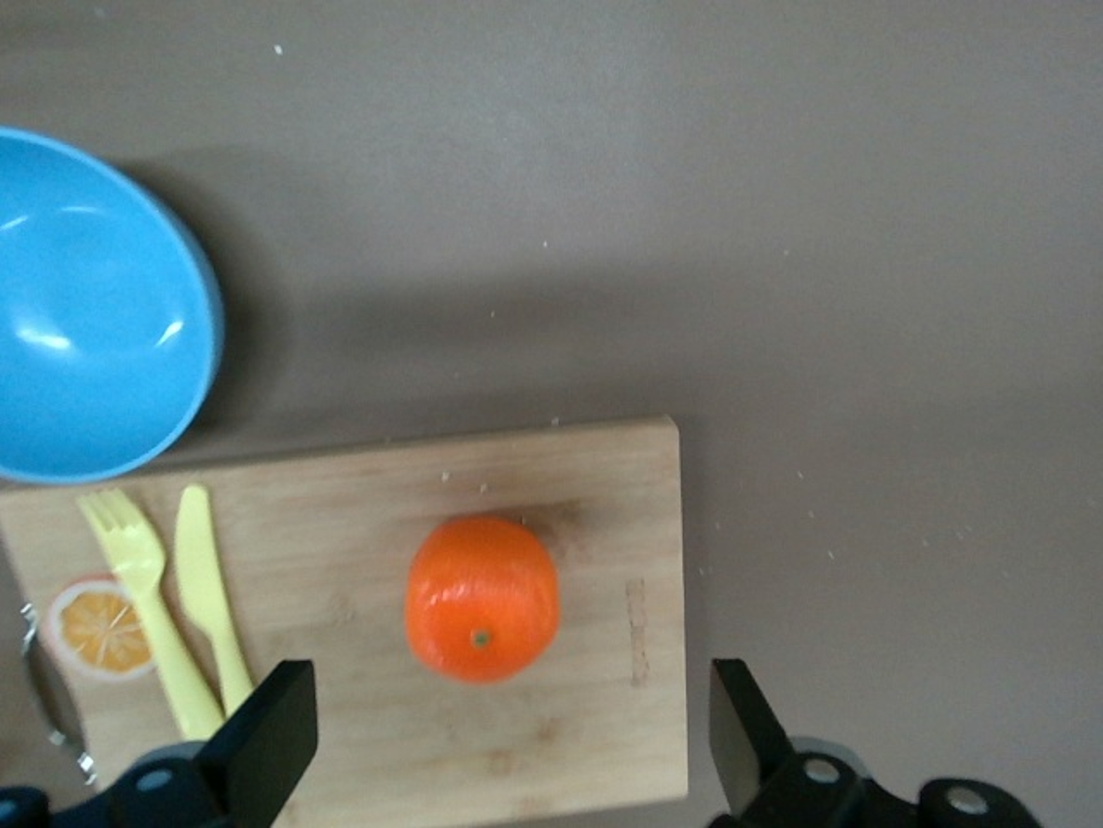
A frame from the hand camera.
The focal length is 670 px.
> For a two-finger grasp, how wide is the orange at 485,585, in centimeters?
It's about 6.7 cm across.
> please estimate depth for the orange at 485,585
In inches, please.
I'd say 11.3 in.
